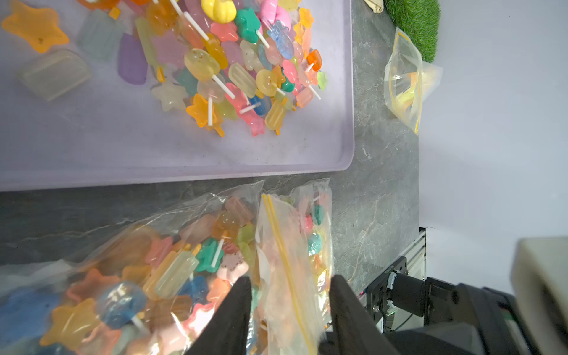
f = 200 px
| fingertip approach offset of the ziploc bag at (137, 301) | 1.1 centimetres |
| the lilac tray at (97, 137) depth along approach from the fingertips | 5.1 centimetres |
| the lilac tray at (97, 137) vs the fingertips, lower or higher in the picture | higher |
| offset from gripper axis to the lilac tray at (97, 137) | left by 11.0 centimetres, then up by 5.4 centimetres |
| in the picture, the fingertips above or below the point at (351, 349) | above |
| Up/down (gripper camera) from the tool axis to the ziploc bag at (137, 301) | down |
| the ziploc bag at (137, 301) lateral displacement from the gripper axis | left by 8.7 centimetres |
